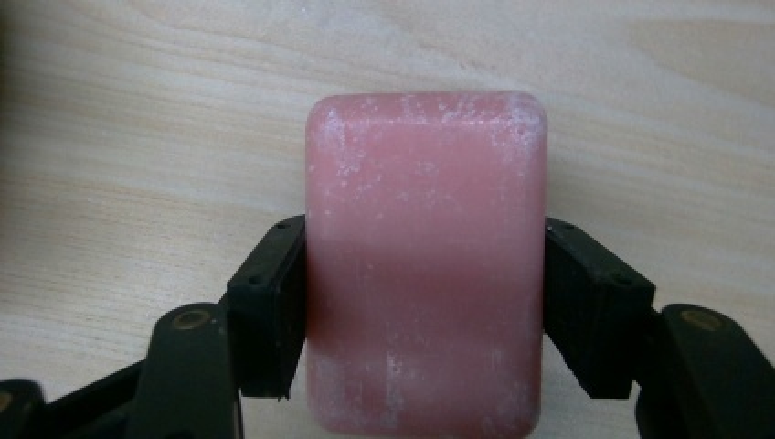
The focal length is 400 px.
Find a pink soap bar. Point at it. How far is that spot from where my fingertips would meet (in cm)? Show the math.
Where the fingertips would meet: pixel (418, 242), depth ≈ 11.2 cm
Pink soap bar: pixel (426, 160), depth ≈ 7.9 cm
Forward = object depth - fingertip depth = 7.9 - 11.2 = -3.3 cm
Right of the fingertips ≈ -0.1 cm
Down from the fingertips ≈ -1.8 cm
Total distance = √(forward² + right² + down²) = √((-3.3)² + (-0.1)² + (-1.8)²) = 3.8 cm
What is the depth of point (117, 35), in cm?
11.6
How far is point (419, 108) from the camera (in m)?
0.078
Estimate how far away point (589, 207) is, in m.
0.109
